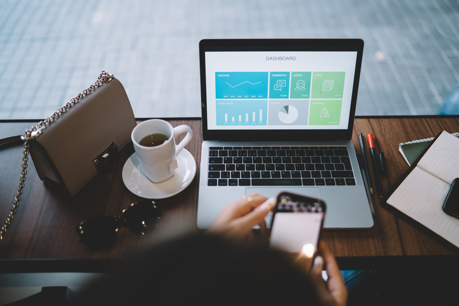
Input: Checking: how far is the black sunglasses at (110, 224) from the red pen at (374, 164)? In cm, please.
Output: approx. 49.1 cm
Input: The smartphone at (297, 223) and the laptop keyboard: which of them is farther from the lens?
Output: the laptop keyboard
Input: How far is the white saucer from me, looking through this camera? In cm, please.
Output: approx. 62.3 cm
